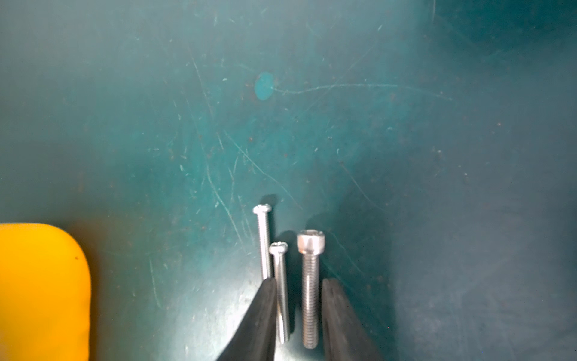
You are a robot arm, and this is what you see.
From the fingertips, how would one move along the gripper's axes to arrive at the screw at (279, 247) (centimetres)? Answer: left: 0.6 centimetres / up: 1.6 centimetres / forward: 1.2 centimetres
